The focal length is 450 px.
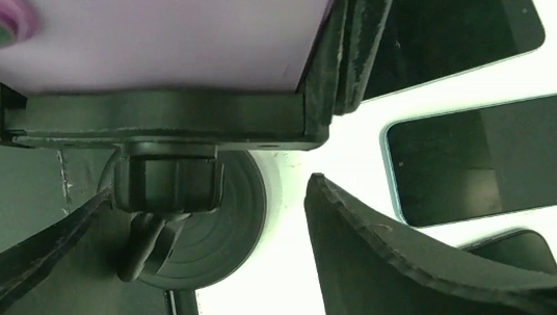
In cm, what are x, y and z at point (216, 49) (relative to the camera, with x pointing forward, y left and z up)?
(8.1, 1.2, 2.0)

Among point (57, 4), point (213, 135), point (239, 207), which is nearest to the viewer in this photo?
point (57, 4)

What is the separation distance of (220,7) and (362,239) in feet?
0.18

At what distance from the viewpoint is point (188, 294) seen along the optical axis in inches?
12.09

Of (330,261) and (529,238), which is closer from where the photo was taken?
(330,261)

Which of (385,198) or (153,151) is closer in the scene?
(153,151)

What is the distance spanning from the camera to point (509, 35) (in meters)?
0.32

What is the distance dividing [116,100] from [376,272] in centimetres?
6.4

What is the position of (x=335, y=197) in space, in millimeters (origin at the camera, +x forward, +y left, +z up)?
(124, -15, -10)

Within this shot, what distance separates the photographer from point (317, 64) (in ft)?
0.28

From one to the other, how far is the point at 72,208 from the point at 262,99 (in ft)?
0.83

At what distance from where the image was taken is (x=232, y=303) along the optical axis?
1.010 ft

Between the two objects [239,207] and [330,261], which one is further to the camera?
[239,207]

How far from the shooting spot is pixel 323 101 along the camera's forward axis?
0.300ft

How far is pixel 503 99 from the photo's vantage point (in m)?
0.32

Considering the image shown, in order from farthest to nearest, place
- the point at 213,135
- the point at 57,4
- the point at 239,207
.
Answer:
the point at 239,207, the point at 213,135, the point at 57,4

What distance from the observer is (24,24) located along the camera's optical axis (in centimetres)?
6.6

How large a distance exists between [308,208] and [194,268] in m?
0.19

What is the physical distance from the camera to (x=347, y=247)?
0.10m

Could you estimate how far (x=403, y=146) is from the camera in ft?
1.02

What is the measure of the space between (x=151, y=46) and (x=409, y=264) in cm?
6.0

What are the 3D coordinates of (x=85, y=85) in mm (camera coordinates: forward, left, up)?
(93, 42, 16)
